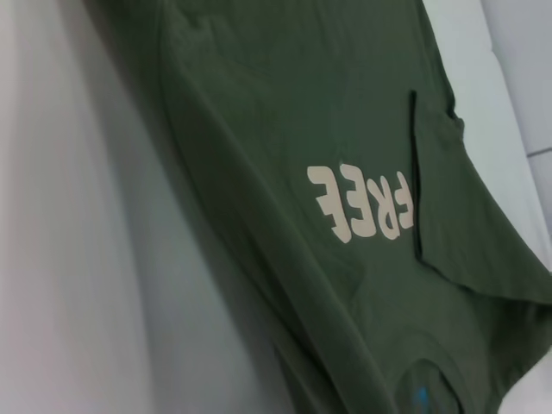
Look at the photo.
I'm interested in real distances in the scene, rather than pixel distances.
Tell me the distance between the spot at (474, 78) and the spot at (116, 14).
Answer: Approximately 60.9 centimeters.
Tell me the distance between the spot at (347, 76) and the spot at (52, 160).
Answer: Approximately 25.9 centimeters.
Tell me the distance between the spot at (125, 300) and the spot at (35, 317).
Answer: Approximately 3.6 centimeters.
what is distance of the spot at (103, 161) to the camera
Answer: Approximately 21.5 centimeters.
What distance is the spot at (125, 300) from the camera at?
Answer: Approximately 20.4 centimeters.
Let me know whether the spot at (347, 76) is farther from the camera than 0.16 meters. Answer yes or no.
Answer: Yes.
